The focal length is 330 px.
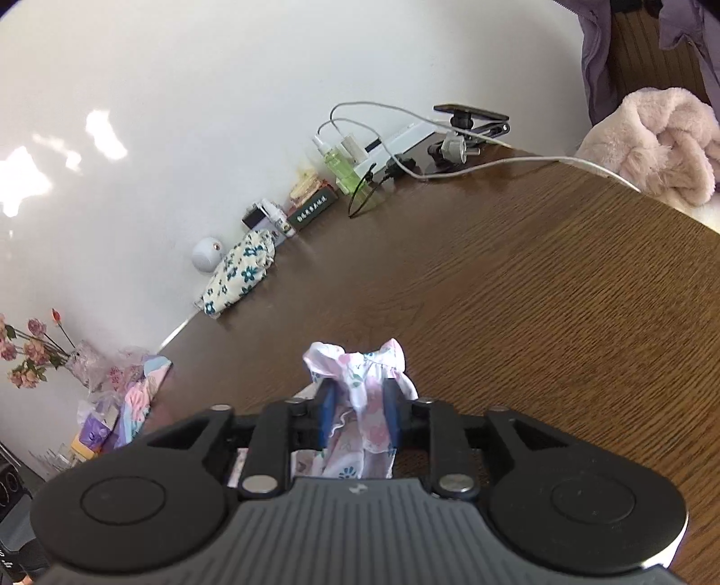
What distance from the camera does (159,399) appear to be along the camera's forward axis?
52.1cm

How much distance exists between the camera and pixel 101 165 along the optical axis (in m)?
0.611

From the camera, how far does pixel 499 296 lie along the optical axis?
0.598ft

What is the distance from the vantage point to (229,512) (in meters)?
0.048

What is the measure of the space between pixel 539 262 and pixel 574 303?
43 millimetres

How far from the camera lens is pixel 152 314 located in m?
0.849

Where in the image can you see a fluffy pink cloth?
(662,144)

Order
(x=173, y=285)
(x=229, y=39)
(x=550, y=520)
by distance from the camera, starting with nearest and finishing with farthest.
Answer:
(x=550, y=520) < (x=229, y=39) < (x=173, y=285)

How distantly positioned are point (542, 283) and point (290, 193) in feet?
2.035

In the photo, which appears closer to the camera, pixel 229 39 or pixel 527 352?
pixel 527 352

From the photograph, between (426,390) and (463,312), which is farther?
(463,312)

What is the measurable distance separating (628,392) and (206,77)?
82.1 cm

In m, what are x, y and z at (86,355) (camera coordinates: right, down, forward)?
(-0.919, 0.170, 0.839)

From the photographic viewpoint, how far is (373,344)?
9.09 inches

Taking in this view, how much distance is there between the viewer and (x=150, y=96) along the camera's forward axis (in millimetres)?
549

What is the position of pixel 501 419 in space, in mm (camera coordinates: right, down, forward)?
(37, 30, 79)

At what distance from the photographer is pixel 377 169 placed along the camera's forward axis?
57.6 cm

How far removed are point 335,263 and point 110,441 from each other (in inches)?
30.02
